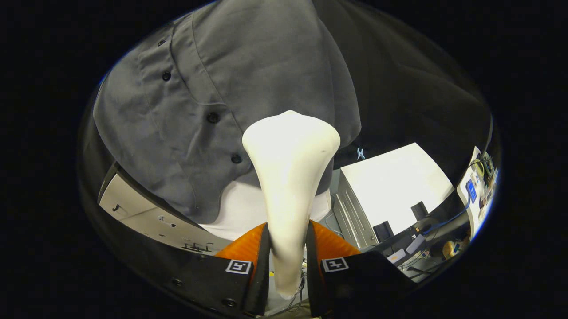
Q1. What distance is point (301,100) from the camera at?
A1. 16.9 cm

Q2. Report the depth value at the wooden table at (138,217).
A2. I don't see a wooden table.

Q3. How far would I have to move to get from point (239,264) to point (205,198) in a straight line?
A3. 21.1 cm

